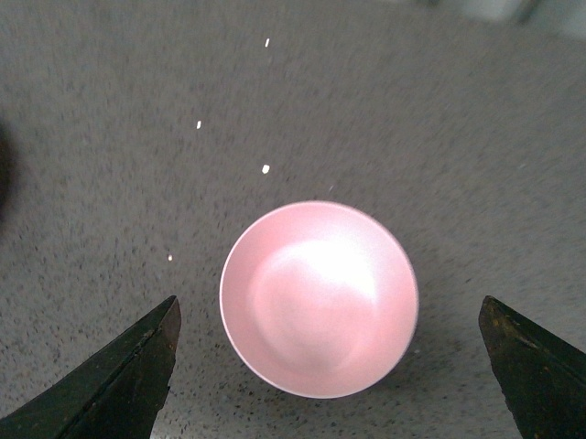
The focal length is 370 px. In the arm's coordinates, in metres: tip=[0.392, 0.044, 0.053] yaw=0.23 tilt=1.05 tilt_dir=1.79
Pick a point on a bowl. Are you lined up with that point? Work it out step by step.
Bowl: at (320, 299)
Where the gripper would land if it went straight down: (296, 377)
Gap right in the picture ≈ 0.018 m
Gap up in the picture ≈ 0.053 m
Picture right, in the arm's axes = (cos(yaw), sin(yaw)) = (cos(0.23), sin(0.23)) = (0.974, 0.228)
Picture up, in the arm's axes = (-sin(yaw), cos(yaw)) = (-0.228, 0.974)
Move = gap right × picture right + gap up × picture up = 0.018 × (0.974, 0.228) + 0.053 × (-0.228, 0.974) = (0.005, 0.056) m
New position = tip + move = (0.392, 0.044) + (0.005, 0.056) = (0.397, 0.100) m
Distance to move = √(0.005² + 0.056²) = 0.056 m
Lined up (within 0.02 m)? 0.056 ≥ 0.02, so no
